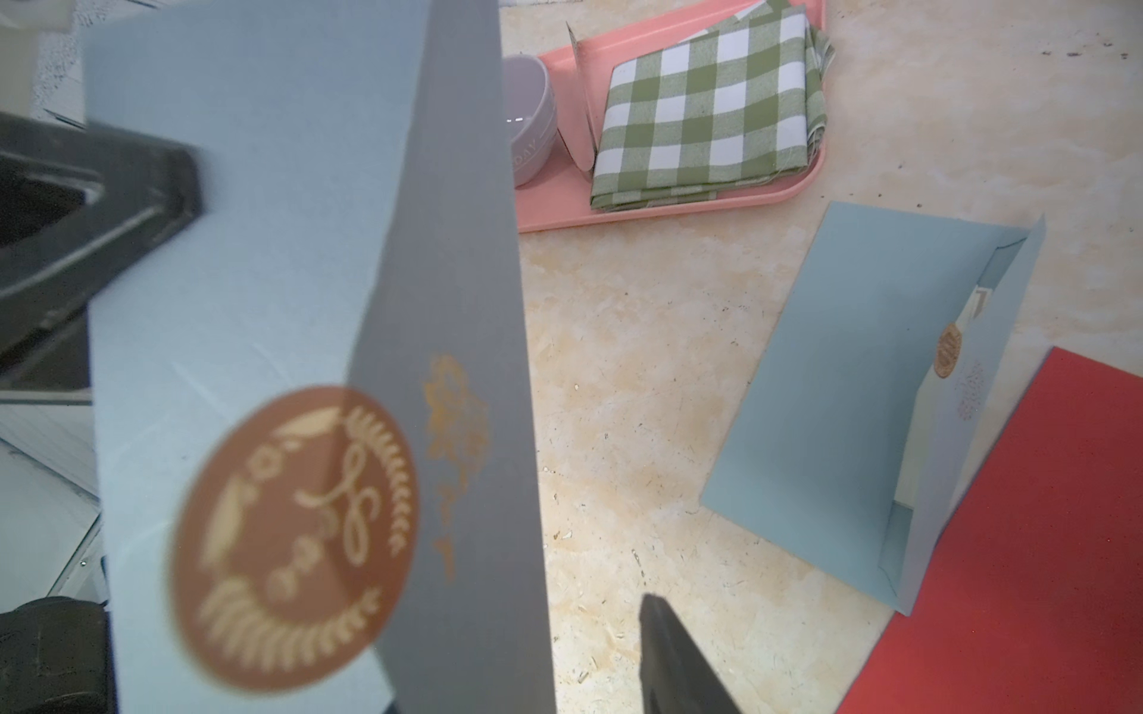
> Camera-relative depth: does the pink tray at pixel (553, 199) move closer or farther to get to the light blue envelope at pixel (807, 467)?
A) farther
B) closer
B) closer
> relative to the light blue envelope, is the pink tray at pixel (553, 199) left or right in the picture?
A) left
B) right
A) left
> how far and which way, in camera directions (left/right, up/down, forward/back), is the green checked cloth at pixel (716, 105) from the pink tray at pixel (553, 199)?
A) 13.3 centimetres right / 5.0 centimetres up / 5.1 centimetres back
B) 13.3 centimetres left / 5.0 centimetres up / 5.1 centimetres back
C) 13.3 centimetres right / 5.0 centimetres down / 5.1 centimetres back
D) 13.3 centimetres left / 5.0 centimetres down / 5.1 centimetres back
A) 13.3 centimetres right / 5.0 centimetres up / 5.1 centimetres back
